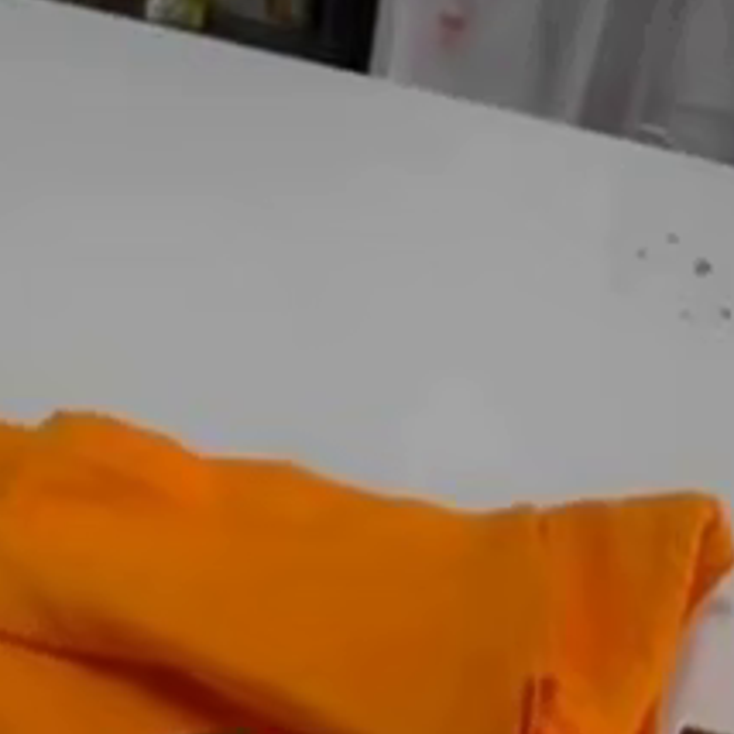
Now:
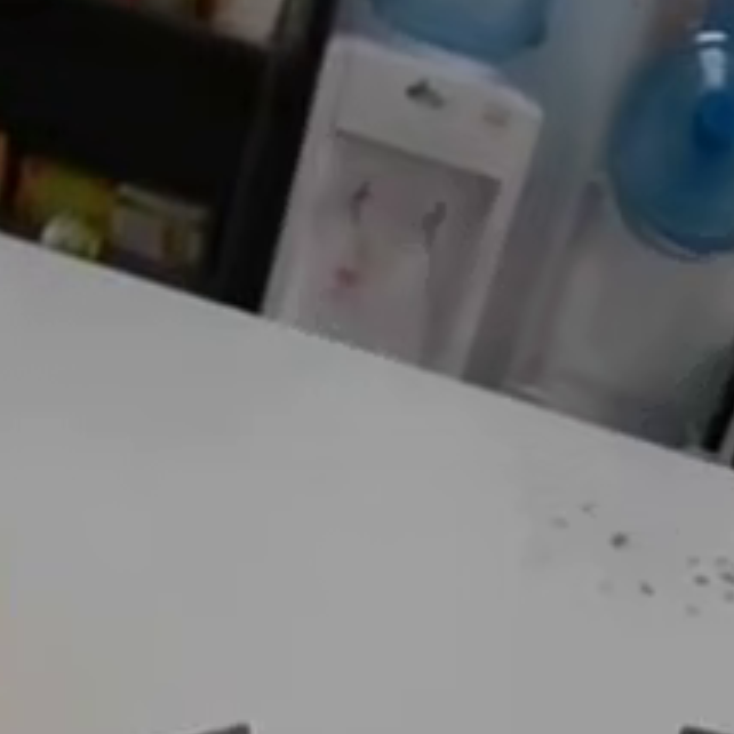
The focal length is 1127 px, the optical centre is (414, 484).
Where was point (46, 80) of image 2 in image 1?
out of view
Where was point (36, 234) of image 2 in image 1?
[136, 7]
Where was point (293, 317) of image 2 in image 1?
[398, 71]
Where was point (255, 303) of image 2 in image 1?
[361, 60]
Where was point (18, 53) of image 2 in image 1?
out of view
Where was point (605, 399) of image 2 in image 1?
[732, 131]
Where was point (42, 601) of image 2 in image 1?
[156, 355]
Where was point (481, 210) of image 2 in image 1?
out of view
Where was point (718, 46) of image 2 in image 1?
out of view
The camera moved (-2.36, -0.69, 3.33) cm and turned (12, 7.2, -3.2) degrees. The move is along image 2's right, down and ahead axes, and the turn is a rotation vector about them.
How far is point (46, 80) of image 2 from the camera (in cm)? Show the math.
Same point in image 1: out of view, so can't triangulate
Estimated depth ≈ 179.2 cm
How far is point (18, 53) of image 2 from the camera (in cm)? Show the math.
Same point in image 1: out of view, so can't triangulate
Estimated depth ≈ 177.9 cm
